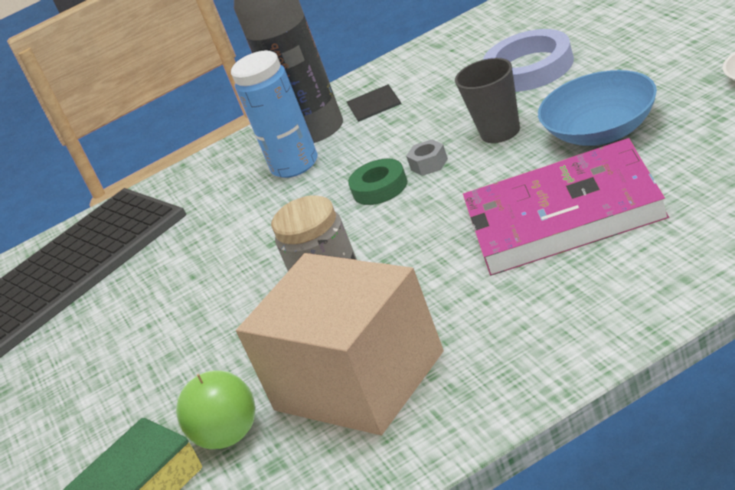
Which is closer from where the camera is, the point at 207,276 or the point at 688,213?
the point at 688,213

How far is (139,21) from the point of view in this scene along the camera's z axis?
2600 mm

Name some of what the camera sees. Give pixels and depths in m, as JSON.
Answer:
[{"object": "tile", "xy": [374, 102], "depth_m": 1.578}, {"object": "box", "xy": [342, 341], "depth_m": 1.035}]

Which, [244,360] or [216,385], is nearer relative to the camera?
[216,385]

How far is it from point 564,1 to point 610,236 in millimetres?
546

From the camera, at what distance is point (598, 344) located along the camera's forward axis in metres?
1.086

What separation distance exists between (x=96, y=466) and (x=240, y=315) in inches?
9.88

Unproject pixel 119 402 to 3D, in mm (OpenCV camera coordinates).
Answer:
(-245, 156, 1238)

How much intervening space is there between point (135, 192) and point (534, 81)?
0.510m

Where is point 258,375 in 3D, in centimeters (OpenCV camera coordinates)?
(-9.8, 11.8, 112.6)

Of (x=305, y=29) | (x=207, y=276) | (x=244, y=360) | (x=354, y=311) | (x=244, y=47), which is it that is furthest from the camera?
(x=244, y=47)

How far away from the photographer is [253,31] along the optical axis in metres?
1.471

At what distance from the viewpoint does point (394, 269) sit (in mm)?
1097

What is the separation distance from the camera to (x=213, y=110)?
3985 millimetres

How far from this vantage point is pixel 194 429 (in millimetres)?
1097

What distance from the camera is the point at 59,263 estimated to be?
1472 mm

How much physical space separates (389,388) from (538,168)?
0.338 metres

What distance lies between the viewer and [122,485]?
107.2 centimetres
